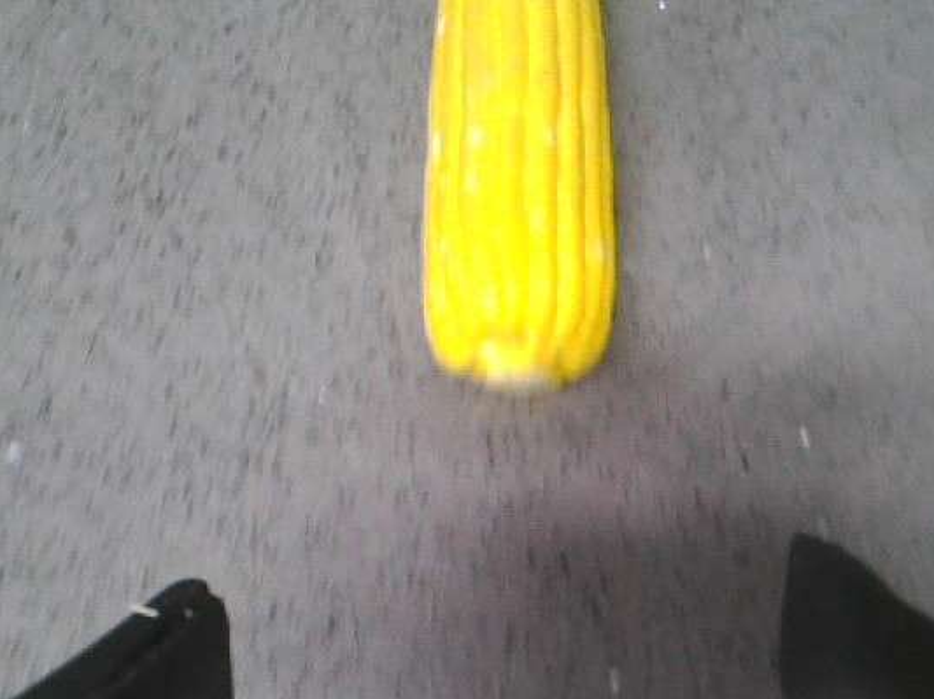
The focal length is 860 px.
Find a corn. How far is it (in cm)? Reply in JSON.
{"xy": [519, 191], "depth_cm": 21.6}
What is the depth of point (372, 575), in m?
0.23
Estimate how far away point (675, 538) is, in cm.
24.0
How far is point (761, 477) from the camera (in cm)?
24.6
